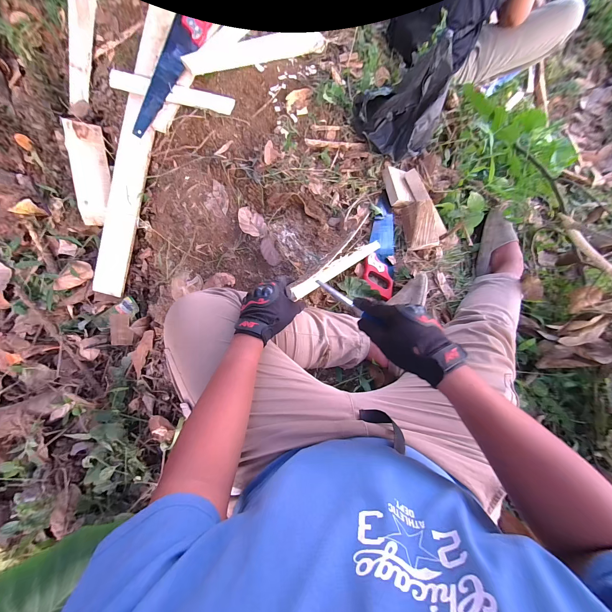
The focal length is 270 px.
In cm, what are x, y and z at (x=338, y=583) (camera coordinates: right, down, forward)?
(2.2, 18.9, 18.3)

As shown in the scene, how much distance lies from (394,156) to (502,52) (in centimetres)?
82.4

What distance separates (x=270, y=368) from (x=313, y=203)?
1.766ft

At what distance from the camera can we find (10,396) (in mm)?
709

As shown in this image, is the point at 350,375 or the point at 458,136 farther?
the point at 458,136

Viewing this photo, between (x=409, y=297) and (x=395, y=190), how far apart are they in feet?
1.33

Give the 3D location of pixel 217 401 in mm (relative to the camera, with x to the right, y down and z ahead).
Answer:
(-126, 136, 383)

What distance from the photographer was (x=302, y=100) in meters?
0.86

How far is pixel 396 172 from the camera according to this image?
892 mm

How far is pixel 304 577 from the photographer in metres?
0.18

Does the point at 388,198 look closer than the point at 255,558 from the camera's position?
No

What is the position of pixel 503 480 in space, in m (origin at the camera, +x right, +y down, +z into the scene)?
(0.248, 0.220, 0.338)

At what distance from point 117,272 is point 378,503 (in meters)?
0.86

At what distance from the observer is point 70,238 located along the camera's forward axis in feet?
2.58

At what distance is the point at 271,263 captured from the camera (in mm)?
716

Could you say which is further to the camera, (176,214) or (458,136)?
(458,136)

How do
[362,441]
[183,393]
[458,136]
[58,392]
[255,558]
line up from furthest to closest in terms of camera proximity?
[458,136] → [58,392] → [183,393] → [362,441] → [255,558]

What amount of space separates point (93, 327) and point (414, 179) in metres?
1.07

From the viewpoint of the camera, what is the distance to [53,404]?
650 millimetres

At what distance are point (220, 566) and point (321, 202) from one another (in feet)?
2.69

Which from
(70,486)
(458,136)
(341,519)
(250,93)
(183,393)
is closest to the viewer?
(341,519)

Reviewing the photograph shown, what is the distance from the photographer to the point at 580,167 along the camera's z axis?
1.47m

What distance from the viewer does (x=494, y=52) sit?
115.3 cm
